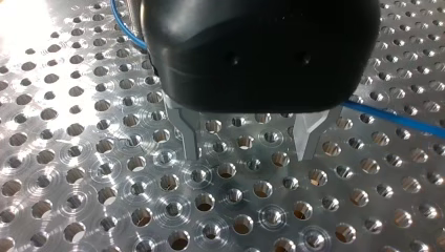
the depth at the surface at (238, 120)? (Unit: centimeters)
17.8 centimetres.
Of the surface at (27, 30) and the surface at (208, 213), which lies nearer to the camera?
The surface at (208, 213).
Does the surface at (138, 148) appear deeper in the image than the surface at (231, 232)? Reply YES or NO.
YES.
